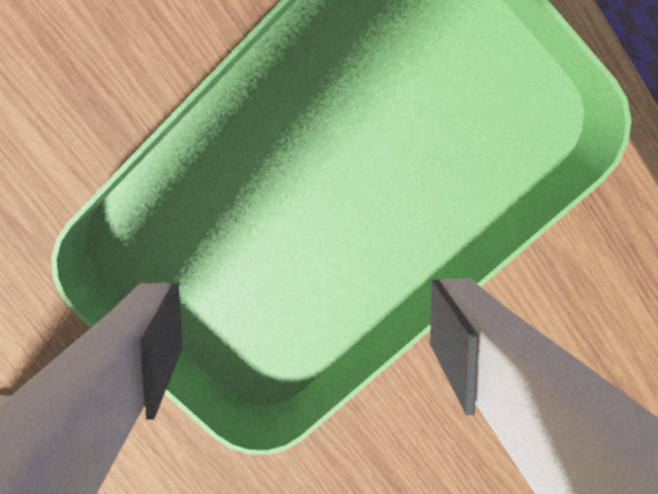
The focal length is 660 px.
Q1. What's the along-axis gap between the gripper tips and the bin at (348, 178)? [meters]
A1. 0.240m

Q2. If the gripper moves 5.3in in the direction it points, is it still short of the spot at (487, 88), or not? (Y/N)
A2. Y

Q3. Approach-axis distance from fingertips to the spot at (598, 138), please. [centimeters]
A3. 21.3cm

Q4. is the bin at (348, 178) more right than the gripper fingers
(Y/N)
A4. Y

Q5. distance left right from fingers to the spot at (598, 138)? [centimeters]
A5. right by 16.7cm

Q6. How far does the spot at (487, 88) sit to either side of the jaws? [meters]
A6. right by 0.111m

